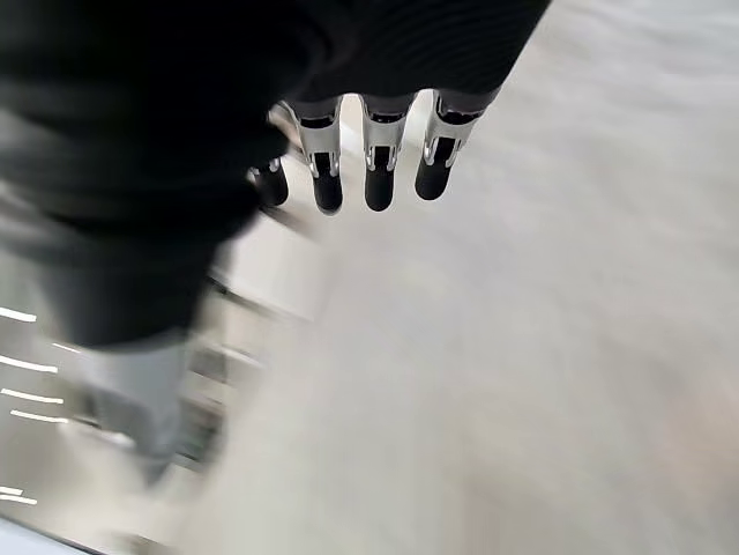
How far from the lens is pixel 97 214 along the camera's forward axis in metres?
0.083

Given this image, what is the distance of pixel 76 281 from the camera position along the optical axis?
105mm

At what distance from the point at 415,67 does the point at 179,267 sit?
82 mm

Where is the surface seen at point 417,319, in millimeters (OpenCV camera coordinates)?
(143, 54, 786)

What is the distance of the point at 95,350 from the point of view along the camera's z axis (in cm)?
14.3

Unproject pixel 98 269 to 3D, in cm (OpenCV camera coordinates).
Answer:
(-6.6, -0.6, 9.6)

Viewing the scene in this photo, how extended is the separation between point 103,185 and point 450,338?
0.741 metres

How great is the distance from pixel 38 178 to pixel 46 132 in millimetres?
16

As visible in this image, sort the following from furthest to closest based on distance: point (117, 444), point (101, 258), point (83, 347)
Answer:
point (117, 444) > point (83, 347) > point (101, 258)

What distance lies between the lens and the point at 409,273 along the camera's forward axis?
2.719 ft

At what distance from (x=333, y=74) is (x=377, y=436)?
0.706 meters

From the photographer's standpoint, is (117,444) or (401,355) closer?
(117,444)

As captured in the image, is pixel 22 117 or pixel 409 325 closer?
pixel 22 117

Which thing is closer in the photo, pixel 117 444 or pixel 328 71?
pixel 328 71

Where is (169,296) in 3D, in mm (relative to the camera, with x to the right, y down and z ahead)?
(-63, 1, 127)

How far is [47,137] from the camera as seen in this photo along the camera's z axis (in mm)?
65

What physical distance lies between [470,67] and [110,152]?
0.227 ft

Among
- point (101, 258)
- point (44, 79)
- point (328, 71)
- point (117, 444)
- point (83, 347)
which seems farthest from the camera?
point (117, 444)

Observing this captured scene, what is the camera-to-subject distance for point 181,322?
14.1cm

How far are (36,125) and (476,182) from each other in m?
0.957

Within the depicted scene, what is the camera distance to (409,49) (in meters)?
0.066

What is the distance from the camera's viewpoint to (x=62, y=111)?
2.34 inches

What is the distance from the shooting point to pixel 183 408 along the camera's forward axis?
237 millimetres
